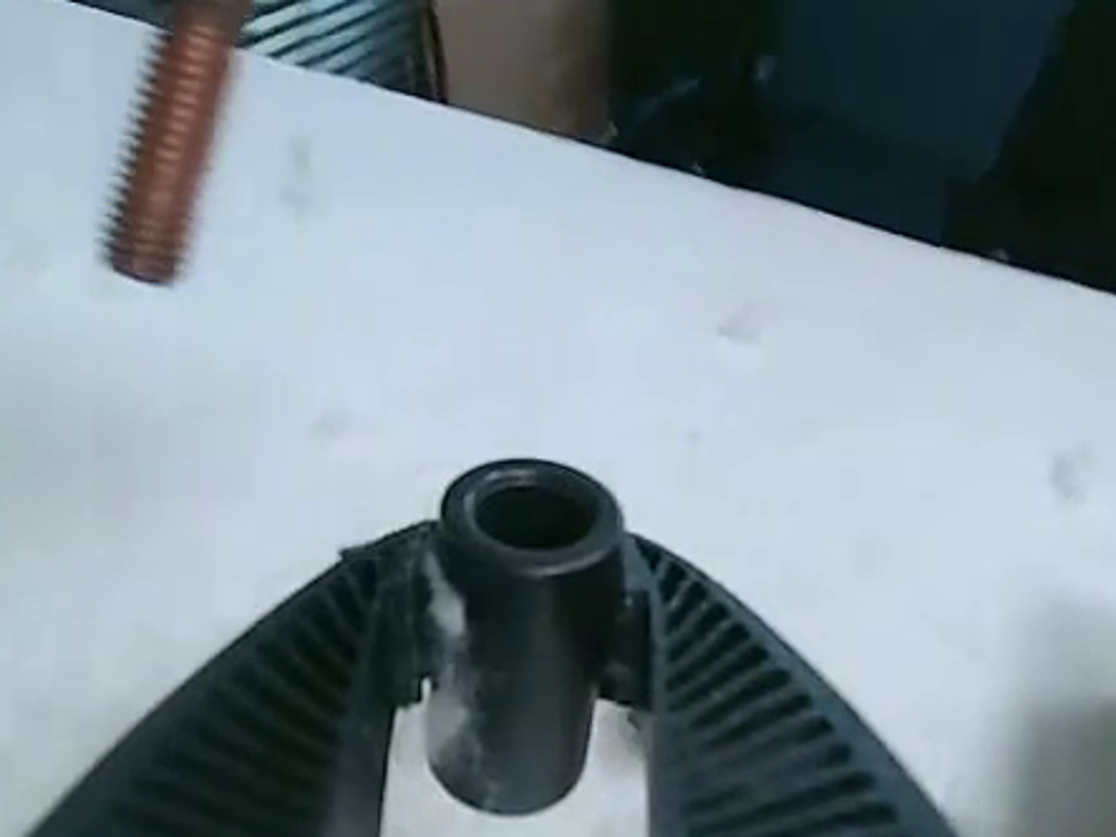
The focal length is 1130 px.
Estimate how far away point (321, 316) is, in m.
0.382
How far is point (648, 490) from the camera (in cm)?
32.2
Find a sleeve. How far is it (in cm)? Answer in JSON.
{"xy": [525, 644], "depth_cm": 11.7}
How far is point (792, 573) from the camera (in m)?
0.300
